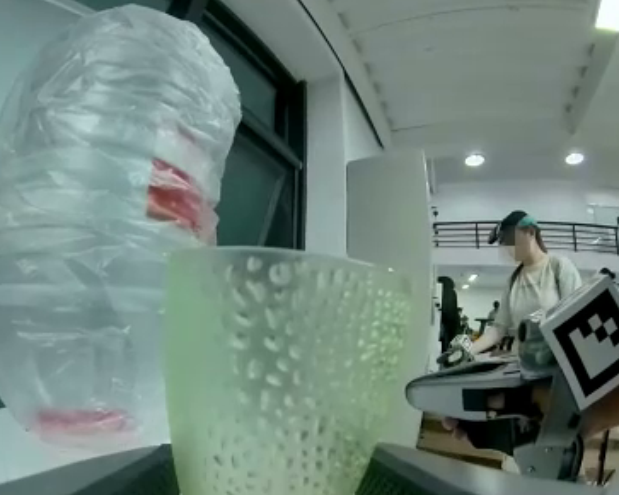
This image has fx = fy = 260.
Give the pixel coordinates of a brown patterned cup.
brown patterned cup not found
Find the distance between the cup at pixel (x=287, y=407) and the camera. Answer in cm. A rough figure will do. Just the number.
6
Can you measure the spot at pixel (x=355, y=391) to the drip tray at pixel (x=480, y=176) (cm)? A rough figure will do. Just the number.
not in this picture
